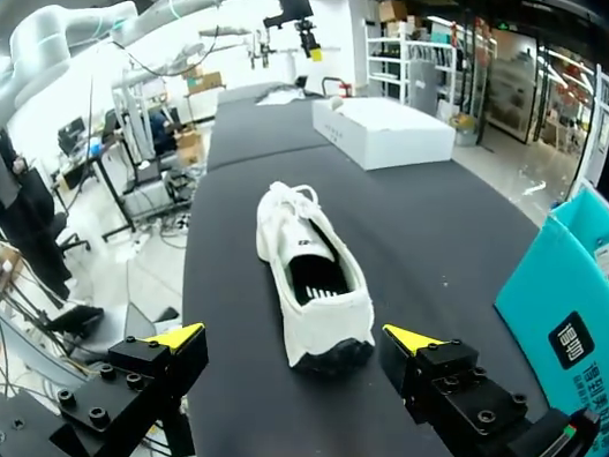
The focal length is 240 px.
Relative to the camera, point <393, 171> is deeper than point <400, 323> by 281mm.
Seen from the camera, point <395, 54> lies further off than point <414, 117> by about 2885mm.
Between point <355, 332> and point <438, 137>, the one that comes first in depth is point <355, 332>.
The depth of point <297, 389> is 209mm.
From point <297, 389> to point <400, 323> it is 140mm.
